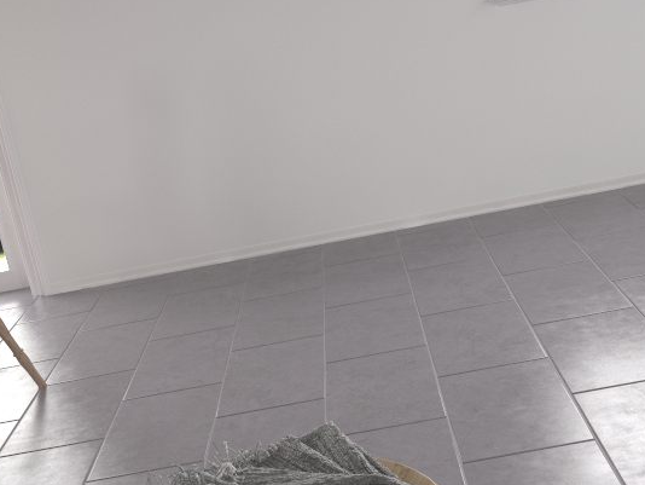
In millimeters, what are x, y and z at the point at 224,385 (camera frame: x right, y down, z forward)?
(-285, 413, 3128)

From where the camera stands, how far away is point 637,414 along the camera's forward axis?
246cm

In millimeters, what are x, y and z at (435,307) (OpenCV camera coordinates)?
(360, 207, 3420)

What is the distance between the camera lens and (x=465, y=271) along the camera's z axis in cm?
372

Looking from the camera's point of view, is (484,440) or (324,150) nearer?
(484,440)

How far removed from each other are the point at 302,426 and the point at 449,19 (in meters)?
2.08

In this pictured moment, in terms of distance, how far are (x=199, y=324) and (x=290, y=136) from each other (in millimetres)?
993

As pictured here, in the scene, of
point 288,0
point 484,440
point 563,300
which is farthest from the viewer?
point 288,0

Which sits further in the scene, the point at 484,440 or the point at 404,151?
the point at 404,151

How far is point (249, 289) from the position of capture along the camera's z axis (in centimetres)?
401

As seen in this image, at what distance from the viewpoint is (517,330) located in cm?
309

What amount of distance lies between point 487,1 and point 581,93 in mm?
537

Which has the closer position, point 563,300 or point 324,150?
point 563,300

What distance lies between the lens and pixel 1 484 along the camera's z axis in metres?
2.76

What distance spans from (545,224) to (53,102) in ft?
6.59

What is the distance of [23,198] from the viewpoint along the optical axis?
440cm

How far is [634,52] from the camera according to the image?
14.0 feet

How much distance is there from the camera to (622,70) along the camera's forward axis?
14.0ft

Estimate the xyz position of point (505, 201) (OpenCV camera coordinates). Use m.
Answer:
(0.76, -0.17, 4.41)

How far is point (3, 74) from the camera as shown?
14.0 ft

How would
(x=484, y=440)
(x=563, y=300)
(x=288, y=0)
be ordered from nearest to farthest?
(x=484, y=440) < (x=563, y=300) < (x=288, y=0)

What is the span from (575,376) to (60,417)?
1.47 m

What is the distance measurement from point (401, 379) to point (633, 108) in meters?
1.97
